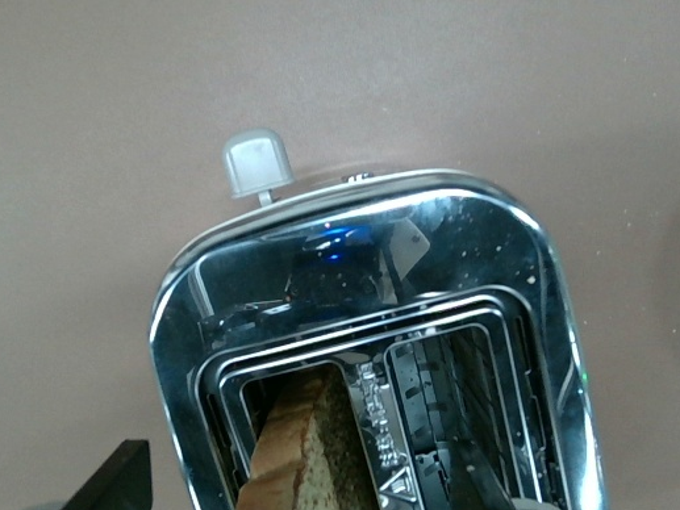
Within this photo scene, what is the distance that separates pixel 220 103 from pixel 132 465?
25.5 centimetres

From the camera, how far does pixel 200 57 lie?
1.082 ft

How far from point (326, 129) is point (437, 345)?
7.14 inches

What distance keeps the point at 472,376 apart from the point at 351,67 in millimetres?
220

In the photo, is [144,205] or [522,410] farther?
[144,205]

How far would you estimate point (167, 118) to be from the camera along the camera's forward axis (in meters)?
0.336

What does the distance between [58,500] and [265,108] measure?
0.329m

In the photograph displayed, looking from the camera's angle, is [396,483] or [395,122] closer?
[396,483]

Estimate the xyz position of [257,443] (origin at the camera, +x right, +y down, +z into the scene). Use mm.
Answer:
(-29, 66, 177)

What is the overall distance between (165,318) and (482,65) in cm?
26.7

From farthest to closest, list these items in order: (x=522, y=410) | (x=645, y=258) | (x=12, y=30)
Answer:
(x=645, y=258) > (x=12, y=30) > (x=522, y=410)

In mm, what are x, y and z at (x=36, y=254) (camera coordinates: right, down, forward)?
(-210, 0, 348)

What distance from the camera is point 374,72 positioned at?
334 millimetres

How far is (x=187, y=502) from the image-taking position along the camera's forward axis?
0.382m

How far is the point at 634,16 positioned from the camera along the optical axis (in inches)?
13.10

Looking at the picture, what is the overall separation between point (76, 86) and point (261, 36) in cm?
12.5

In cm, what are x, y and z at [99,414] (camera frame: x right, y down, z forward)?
(-17.7, 11.7, 36.9)

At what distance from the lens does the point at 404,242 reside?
16.8 cm

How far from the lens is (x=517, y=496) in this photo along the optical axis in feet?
0.639

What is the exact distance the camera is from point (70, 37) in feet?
1.068

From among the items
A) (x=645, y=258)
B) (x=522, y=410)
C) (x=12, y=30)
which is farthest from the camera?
(x=645, y=258)

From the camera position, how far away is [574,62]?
336mm

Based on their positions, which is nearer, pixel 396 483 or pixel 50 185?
pixel 396 483
